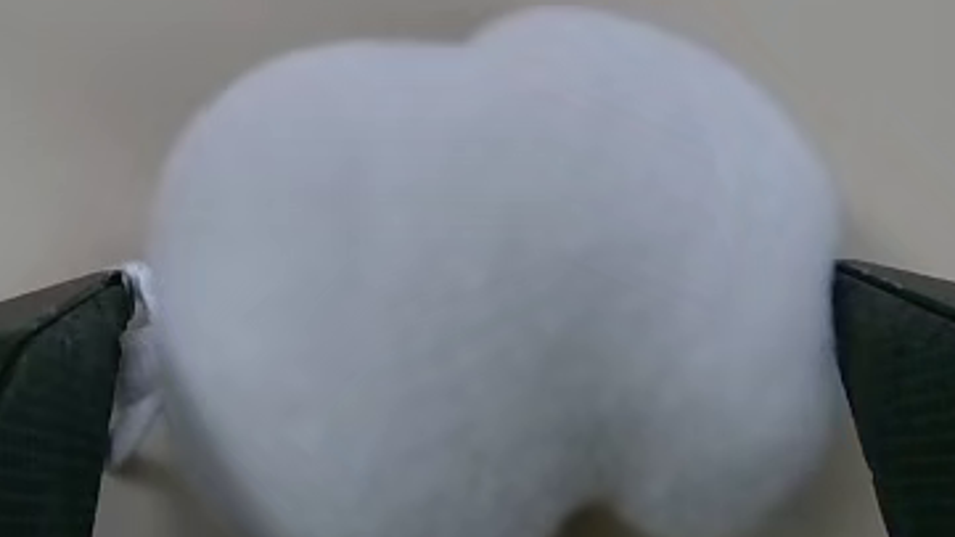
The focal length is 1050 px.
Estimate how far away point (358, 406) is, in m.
0.09
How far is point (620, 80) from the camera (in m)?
0.09
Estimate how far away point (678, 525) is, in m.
0.10
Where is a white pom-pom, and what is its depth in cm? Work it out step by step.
Location: (496, 294)
Endpoints: (163, 377), (833, 263)
Size in pixels = sqrt((833 - 163)^2 + (377 - 263)^2) = 680 px
True size: about 6.0 cm
Depth = focal length * true size / size in pixels = 1050 * 6.0 / 680 = 9.3 cm
